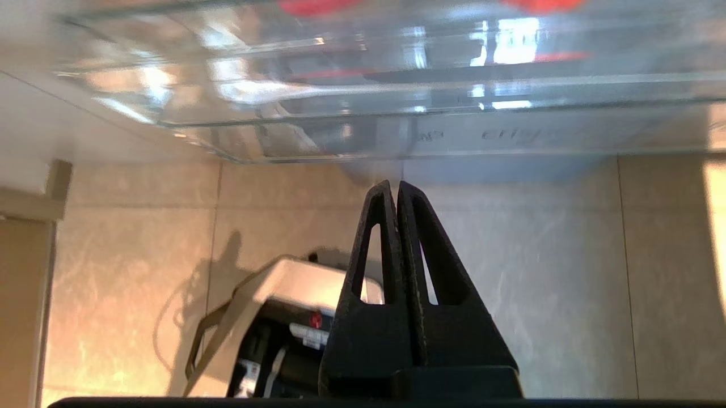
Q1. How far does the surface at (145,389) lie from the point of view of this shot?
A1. About 1.104 m.

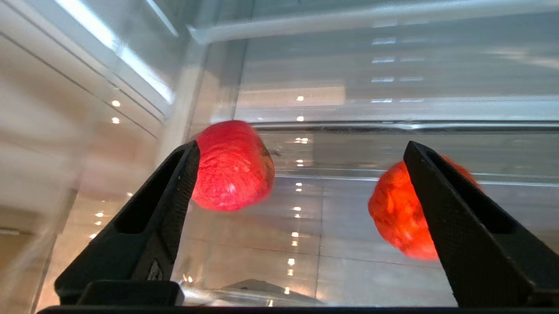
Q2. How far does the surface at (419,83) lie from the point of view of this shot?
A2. About 0.303 m.

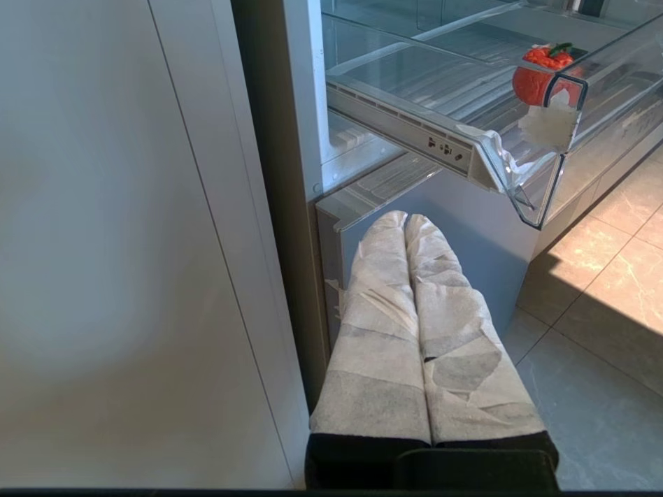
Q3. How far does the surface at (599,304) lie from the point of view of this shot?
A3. About 1.381 m.

